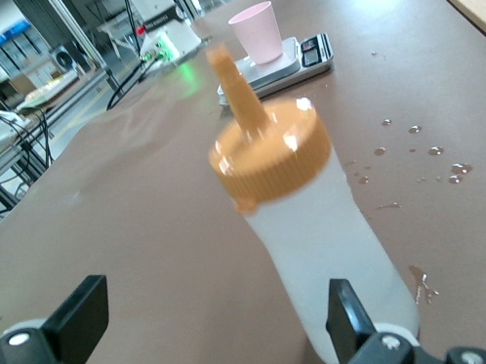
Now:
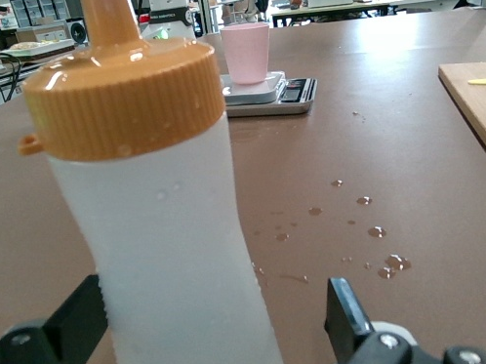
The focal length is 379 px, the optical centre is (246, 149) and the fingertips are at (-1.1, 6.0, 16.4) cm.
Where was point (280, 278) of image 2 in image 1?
[377, 210]
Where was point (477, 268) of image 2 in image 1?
out of view
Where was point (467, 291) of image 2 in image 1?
out of view
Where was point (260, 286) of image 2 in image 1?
[367, 222]
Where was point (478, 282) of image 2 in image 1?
out of view
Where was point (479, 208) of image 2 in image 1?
out of view
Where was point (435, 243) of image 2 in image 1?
[485, 144]
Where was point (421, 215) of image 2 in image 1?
[465, 125]
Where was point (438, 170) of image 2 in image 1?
[466, 81]
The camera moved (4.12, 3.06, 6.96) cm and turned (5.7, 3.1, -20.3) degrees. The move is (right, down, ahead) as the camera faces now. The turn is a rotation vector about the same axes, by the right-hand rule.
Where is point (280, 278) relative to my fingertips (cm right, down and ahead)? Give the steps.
In image 1: (377, 210)
Lens distortion: small
With the camera's turn undone = (377, 210) rotated by (-5.7, -3.1, 20.3) degrees = (322, 286)
Shift in x = 322 - 280 = 42 px
Pixels from centre = 322 - 246 = 76 px
Depth = (focal length * move right - pixels from centre * move ahead) / shift = (379 * 4.12 - 76 * 6.96) / 42 = (1561.48 - 528.96) / 42 = 1032.52 / 42 = 24.6 cm
Right of the camera = (x - centre x) * depth / focal length = (280 - 246) * 24.6 / 379 = 2.2 cm
Down from the camera = (y - centre y) * depth / focal length = (278 - 149) * 24.6 / 379 = 8.4 cm
Offset = (right, down, depth) - fingertips = (2.2, 8.4, 24.6) - (-1.1, 6.0, 16.4) = (3.3, 2.4, 8.2) cm
Would closing now pinch that exact spot? no
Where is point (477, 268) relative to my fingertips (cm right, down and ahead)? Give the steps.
In image 1: out of view, so can't triangulate
Depth by eye ~ 22.8 cm
Right of the camera ~ 14.1 cm
Down from the camera ~ 7.3 cm
Offset = (right, down, depth) - fingertips = (14.1, 7.3, 22.8) - (-1.1, 6.0, 16.4) = (15.2, 1.3, 6.4) cm
Would closing now pinch that exact spot? no
